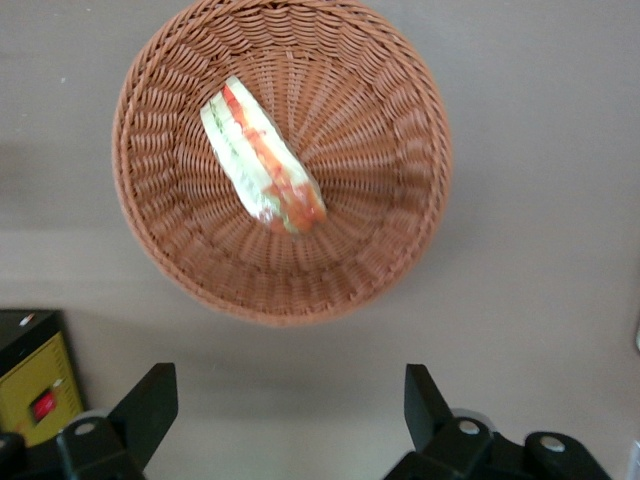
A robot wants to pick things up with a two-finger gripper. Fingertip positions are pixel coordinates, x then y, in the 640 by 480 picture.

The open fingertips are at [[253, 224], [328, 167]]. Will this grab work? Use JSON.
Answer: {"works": true}

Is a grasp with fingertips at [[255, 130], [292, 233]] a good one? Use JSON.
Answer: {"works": false, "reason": "slips"}

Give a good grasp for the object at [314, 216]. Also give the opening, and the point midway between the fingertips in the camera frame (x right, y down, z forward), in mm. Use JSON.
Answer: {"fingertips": [[237, 205], [307, 145]], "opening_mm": 70, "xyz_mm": [-38, -52, 291]}

